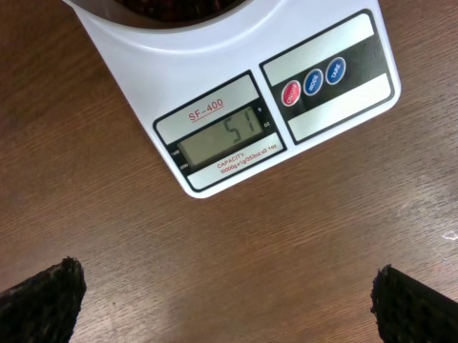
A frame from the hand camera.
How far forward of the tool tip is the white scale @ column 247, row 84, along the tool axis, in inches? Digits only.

4.7

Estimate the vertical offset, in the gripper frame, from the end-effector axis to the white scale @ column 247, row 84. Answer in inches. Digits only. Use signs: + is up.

1.5

